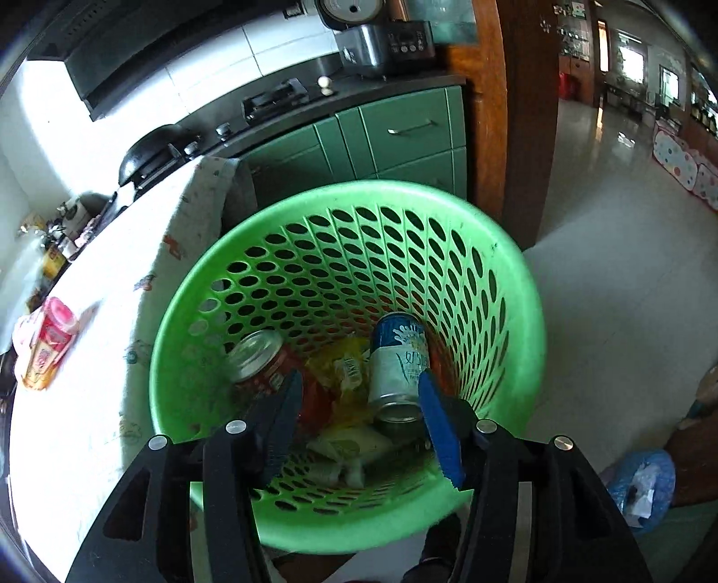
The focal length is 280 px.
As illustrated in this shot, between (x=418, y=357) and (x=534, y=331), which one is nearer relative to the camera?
(x=534, y=331)

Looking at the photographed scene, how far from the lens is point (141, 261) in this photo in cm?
24.7

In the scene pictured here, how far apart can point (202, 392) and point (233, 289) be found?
104mm

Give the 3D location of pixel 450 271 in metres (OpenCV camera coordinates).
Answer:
(0.079, -0.029, 0.225)

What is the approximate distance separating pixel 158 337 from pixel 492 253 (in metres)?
0.255

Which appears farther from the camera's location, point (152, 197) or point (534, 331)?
point (152, 197)

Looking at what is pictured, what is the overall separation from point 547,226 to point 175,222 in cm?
148.6

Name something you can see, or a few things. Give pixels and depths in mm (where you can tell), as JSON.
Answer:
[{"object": "wooden door post", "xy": [515, 112], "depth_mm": 538}, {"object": "red can", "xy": [258, 358], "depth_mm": 235}, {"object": "blue can", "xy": [397, 358], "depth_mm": 264}, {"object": "basket", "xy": [525, 314], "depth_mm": 123}, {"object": "blue bag", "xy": [641, 484]}]

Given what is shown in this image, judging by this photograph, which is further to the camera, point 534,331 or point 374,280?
point 374,280

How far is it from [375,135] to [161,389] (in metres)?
0.721

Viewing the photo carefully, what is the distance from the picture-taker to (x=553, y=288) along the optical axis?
36.65 inches

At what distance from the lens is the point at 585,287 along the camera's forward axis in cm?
88.8

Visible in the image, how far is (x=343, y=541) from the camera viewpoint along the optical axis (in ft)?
0.272

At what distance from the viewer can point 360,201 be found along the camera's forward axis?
23.4 centimetres

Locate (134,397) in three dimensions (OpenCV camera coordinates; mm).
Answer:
(-164, 67, 145)

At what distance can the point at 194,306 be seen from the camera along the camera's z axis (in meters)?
0.213

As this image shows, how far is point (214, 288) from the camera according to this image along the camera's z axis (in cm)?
23.3

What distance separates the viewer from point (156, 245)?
0.256 meters
